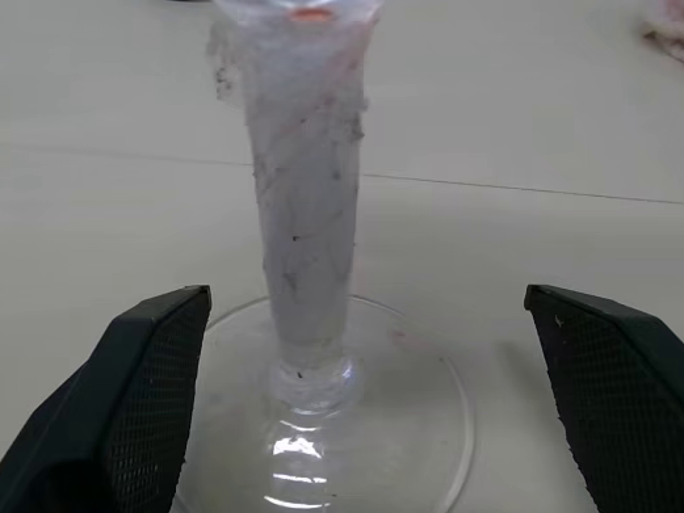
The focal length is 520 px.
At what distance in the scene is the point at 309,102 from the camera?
0.225 ft

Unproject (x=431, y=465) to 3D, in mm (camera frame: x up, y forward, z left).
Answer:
(-44, 110, -19)

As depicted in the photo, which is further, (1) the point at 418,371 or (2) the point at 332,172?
(1) the point at 418,371

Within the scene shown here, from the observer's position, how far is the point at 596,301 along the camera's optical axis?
88 millimetres

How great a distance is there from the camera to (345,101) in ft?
0.230

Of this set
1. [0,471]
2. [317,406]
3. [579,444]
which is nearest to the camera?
[0,471]

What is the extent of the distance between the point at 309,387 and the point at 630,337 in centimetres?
6.5

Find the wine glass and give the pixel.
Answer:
[302, 200]

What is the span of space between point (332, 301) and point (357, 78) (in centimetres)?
3.9

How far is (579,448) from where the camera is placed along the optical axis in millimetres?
83

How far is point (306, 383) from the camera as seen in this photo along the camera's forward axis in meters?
0.113

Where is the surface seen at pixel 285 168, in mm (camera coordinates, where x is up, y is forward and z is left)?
(13, 74, 8)

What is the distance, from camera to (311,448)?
110 mm

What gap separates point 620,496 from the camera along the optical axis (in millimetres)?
73

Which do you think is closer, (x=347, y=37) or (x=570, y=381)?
(x=347, y=37)

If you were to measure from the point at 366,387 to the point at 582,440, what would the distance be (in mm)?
49

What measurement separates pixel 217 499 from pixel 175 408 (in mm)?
35

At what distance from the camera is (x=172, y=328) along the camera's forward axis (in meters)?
0.078
